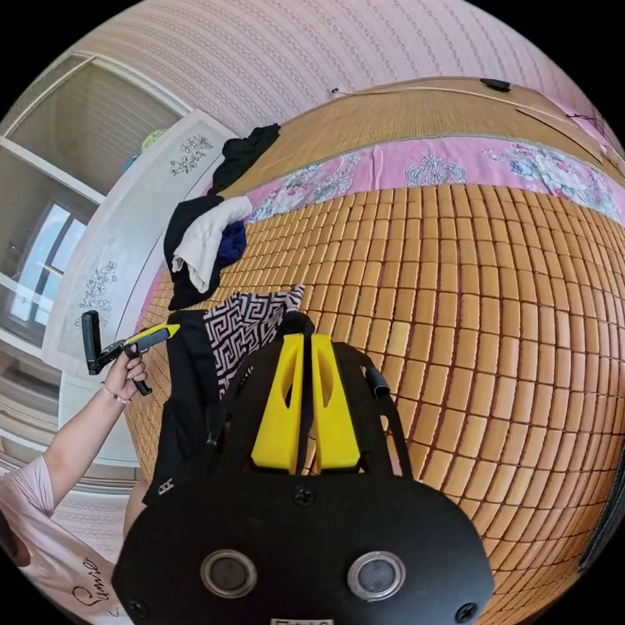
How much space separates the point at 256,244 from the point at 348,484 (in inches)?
19.70

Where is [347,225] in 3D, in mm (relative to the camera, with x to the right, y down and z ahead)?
(58, -145, 328)

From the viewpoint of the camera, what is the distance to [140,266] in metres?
0.892

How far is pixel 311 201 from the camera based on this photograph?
0.422 m

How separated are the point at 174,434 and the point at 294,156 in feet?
2.936

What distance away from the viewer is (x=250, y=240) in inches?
19.53

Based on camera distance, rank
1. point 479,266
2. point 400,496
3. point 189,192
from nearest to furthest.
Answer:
point 400,496
point 479,266
point 189,192

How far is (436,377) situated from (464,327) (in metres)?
0.060

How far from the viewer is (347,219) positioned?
33.7 centimetres

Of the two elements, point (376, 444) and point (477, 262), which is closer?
point (376, 444)

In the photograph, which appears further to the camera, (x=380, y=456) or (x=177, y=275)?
(x=177, y=275)

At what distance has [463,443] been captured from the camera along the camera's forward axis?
5.42 inches

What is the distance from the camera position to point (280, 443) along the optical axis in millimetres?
58

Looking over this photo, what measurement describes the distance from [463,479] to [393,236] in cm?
30.7

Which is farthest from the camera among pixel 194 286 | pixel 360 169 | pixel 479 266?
pixel 194 286

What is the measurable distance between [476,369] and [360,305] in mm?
155

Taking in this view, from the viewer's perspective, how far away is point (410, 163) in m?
0.320

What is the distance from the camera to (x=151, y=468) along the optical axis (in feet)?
1.197

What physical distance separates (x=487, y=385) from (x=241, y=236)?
1.835 ft

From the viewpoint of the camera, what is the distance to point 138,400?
563 millimetres

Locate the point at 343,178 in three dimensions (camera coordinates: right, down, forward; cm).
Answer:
(6.9, -29.6, 40.2)

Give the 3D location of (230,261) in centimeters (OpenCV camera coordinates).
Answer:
(-20.3, -12.9, 48.2)

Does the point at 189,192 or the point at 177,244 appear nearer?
the point at 177,244
